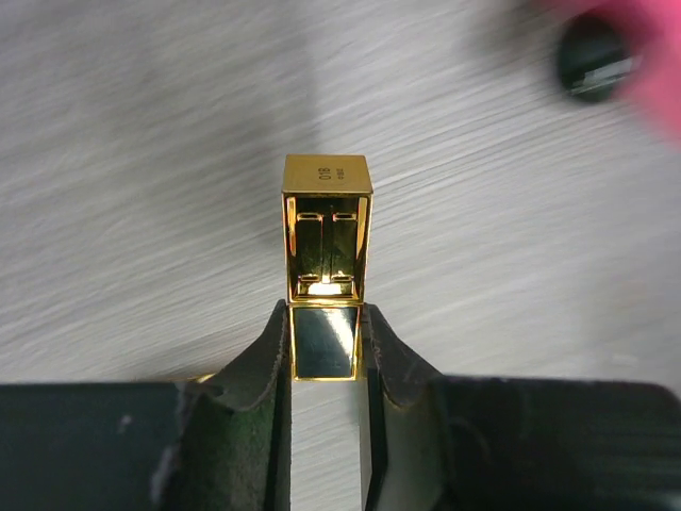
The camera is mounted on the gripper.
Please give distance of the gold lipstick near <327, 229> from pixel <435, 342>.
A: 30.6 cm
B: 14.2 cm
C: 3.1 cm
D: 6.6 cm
B
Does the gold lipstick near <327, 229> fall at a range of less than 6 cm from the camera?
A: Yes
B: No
B
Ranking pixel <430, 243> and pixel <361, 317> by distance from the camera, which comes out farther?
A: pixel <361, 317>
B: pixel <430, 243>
B
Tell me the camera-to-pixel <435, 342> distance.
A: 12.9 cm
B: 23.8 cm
B
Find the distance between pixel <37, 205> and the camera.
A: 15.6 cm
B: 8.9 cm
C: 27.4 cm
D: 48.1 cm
A
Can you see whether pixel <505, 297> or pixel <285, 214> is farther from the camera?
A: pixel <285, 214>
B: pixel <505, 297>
B
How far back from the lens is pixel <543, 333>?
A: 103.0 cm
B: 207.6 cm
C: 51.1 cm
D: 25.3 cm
D
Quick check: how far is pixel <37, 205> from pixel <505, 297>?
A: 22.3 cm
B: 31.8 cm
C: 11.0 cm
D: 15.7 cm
A
